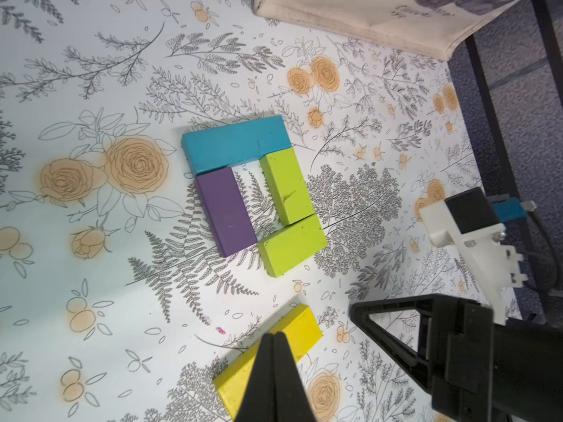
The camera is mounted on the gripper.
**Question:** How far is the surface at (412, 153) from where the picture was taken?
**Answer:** Approximately 33 cm.

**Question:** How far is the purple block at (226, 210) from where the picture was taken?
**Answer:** Approximately 18 cm.

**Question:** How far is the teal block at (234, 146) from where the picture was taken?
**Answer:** Approximately 19 cm.

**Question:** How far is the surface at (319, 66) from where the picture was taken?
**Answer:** Approximately 26 cm.

